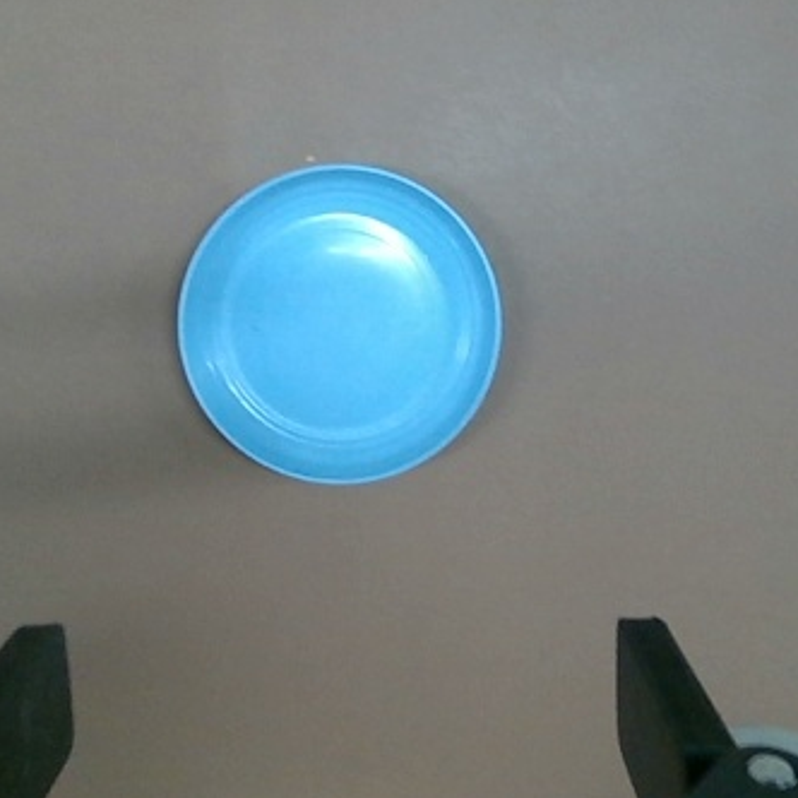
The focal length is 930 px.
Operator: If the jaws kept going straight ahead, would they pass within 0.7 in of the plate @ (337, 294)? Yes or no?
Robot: no
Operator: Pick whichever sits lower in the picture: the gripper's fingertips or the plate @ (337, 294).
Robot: the gripper's fingertips
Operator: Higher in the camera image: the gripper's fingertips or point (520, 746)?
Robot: the gripper's fingertips
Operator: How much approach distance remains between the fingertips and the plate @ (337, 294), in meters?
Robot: about 0.42 m
